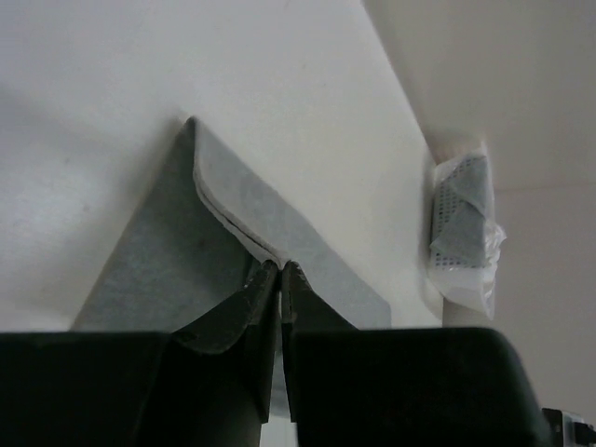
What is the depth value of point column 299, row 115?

36.8cm

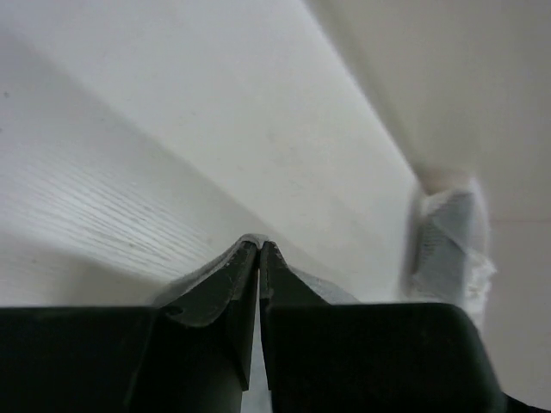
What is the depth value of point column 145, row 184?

28.4cm

